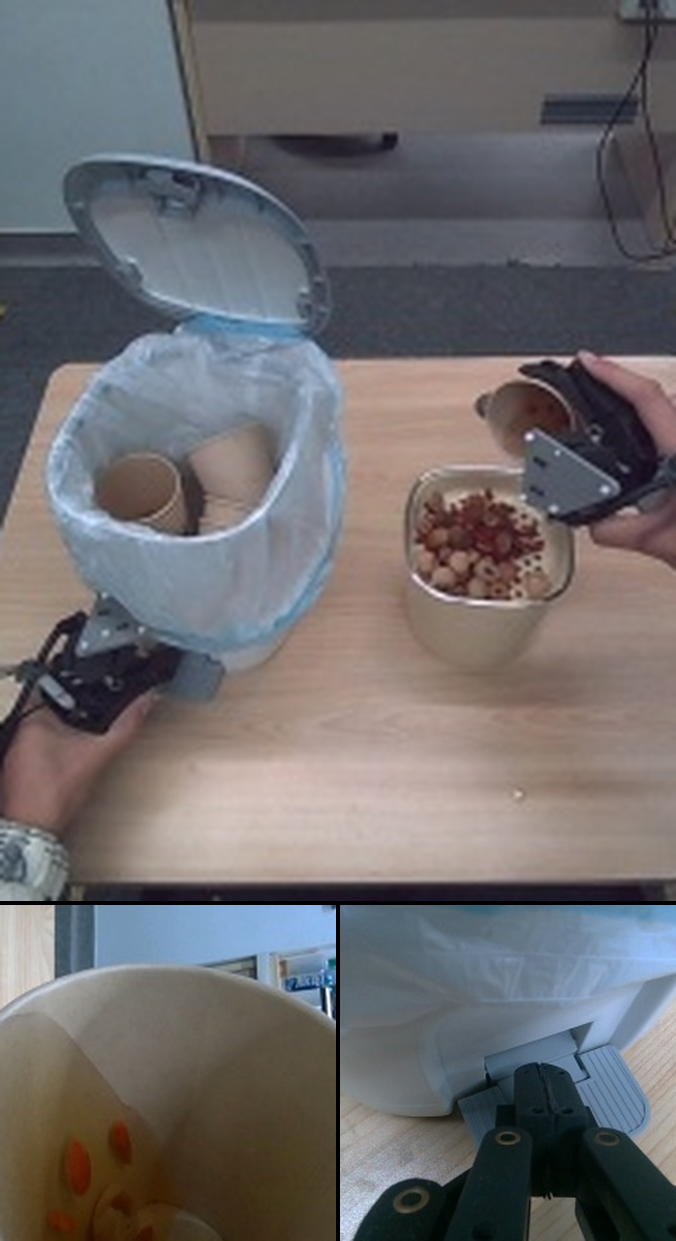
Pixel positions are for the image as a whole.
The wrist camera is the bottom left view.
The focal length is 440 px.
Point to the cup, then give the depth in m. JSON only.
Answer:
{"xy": [258, 1086], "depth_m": 0.105}

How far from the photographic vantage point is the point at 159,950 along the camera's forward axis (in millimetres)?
1566

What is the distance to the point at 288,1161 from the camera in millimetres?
100

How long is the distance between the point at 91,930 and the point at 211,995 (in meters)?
1.687

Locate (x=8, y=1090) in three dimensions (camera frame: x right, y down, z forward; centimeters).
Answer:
(-3.1, 0.3, 8.3)

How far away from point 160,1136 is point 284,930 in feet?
4.649

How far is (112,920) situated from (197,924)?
340 mm

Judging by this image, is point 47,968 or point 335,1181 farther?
point 47,968

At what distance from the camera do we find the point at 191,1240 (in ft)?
0.429

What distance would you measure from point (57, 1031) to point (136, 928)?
1.607 meters

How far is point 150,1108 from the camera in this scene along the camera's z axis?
0.123 m

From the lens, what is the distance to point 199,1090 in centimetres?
11.7

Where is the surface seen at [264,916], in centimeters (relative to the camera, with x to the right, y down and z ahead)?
(30.4, -50.5, 144.3)

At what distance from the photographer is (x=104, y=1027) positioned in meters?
0.098

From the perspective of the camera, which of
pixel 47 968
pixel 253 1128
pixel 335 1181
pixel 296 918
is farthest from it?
pixel 296 918

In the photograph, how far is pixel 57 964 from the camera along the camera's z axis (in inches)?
60.23

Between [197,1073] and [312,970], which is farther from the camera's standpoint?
[312,970]

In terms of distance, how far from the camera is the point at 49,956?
475mm
